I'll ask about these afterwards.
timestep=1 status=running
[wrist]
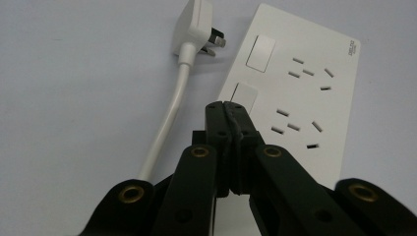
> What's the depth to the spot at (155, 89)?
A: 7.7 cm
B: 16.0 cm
B: 16.0 cm
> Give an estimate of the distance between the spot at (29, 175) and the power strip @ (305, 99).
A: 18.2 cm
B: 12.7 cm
A: 18.2 cm
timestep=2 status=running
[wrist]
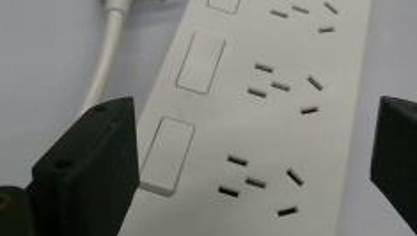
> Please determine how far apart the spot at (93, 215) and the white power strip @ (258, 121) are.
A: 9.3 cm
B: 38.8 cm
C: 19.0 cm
A: 9.3 cm
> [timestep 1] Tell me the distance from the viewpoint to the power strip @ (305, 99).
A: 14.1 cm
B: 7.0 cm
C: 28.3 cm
A: 14.1 cm
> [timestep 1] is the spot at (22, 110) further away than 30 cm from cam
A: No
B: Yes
A: No
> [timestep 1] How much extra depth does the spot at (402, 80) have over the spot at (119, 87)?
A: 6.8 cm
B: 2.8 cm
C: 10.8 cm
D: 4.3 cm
B: 2.8 cm
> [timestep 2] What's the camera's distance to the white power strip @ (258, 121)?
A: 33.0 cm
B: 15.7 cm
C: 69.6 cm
B: 15.7 cm
